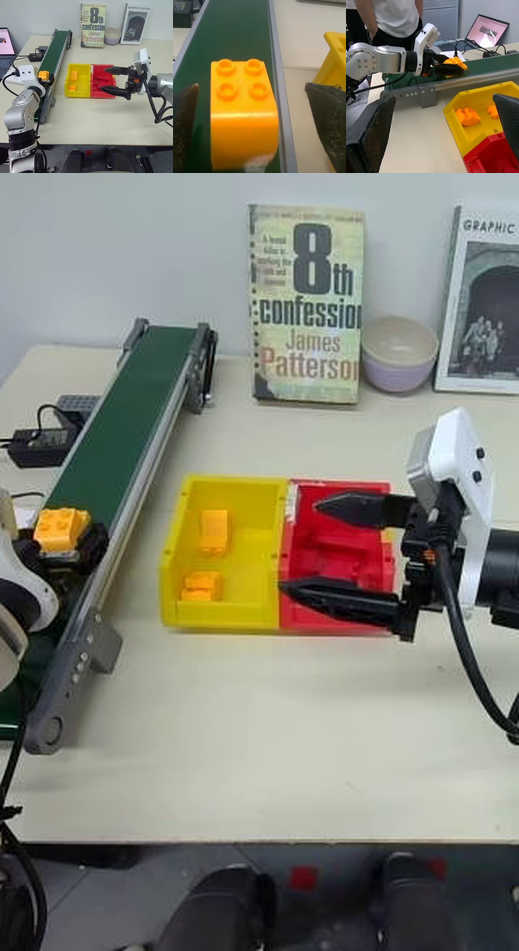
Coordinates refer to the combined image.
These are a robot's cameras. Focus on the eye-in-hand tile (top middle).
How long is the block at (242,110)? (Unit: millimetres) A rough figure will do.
58

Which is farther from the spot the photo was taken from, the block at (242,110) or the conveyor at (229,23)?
conveyor

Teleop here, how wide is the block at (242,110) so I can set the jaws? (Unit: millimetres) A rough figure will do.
30

